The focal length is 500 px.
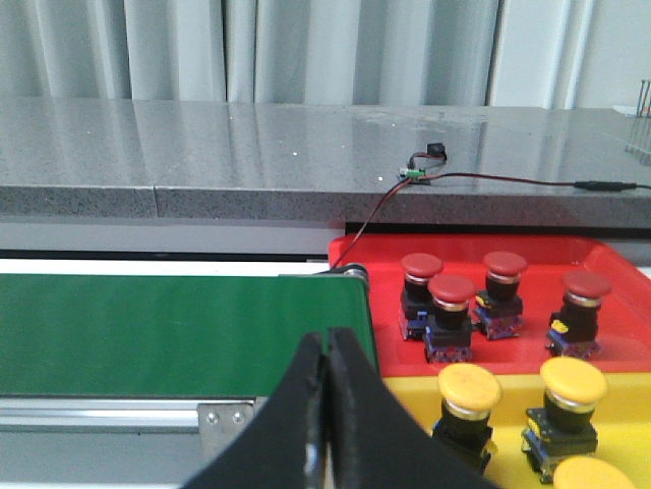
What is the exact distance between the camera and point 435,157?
66.3 cm

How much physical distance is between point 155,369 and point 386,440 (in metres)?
0.28

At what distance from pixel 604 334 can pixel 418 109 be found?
709mm

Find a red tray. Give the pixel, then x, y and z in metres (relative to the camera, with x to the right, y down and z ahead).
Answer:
[378, 307], at (0.058, 0.077, 0.516)

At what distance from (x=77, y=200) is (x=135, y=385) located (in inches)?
13.28

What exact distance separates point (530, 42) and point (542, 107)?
14.6cm

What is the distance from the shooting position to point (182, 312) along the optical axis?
0.38m

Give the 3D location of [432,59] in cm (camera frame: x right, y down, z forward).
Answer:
(26.0, -40.7, 118.6)

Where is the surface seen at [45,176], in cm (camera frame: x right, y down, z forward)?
(-32.6, -6.6, 59.4)

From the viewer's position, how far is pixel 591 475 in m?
0.24

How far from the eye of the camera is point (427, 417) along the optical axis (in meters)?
0.37

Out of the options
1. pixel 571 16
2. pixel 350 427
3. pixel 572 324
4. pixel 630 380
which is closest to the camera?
pixel 350 427

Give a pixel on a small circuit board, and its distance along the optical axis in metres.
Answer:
(412,171), 0.588 metres

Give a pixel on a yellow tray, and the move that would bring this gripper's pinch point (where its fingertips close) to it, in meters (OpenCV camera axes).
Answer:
(514, 413), offset (0.136, 0.099, 0.250)

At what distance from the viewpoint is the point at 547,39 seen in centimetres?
111.3

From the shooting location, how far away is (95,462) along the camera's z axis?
323 mm

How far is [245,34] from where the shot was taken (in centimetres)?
110.6

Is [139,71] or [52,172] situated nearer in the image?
[52,172]

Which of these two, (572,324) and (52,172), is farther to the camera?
(52,172)

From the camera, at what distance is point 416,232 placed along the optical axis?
61.4 centimetres
